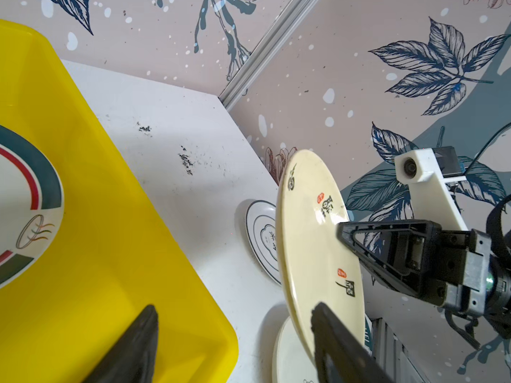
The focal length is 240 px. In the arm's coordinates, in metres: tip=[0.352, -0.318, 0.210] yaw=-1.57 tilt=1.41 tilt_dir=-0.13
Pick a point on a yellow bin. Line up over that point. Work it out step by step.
Yellow bin: pixel (22, 343)
Spot straight below the gripper: below the image
Error right in the image ~ -0.057 m
Error up in the image ~ 0.031 m
Image right, in the arm's axes = (cos(yaw), sin(yaw)) = (cos(-1.57), sin(-1.57)) = (0.001, -1.000)
Image up, in the arm's axes = (-sin(yaw), cos(yaw)) = (1.000, 0.001)
Move = error right * image right + error up * image up = -0.057 * (0.001, -1.000) + 0.031 * (1.000, 0.001) = (0.031, 0.057) m
Goal = tip + move = (0.352, -0.318) + (0.031, 0.057) = (0.383, -0.261) m
Length of the move = sqrt(0.031**2 + 0.057**2) = 0.065 m
Lined up already (within 0.02 m)? 0.065 >= 0.02, so no
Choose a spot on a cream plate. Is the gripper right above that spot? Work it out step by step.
Cream plate: pixel (317, 264)
Spot straight below the gripper: below the image
Error right in the image ~ 0.108 m
Error up in the image ~ 0.074 m
Image right, in the arm's axes = (cos(yaw), sin(yaw)) = (cos(-1.57), sin(-1.57)) = (0.001, -1.000)
Image up, in the arm's axes = (-sin(yaw), cos(yaw)) = (1.000, 0.001)
Move = error right * image right + error up * image up = 0.108 * (0.001, -1.000) + 0.074 * (1.000, 0.001) = (0.074, -0.108) m
Goal = tip + move = (0.352, -0.318) + (0.074, -0.108) = (0.426, -0.426) m
Length of the move = sqrt(0.074**2 + (-0.108)**2) = 0.131 m
Lined up (within 0.02 m)? 0.131 >= 0.02, so no
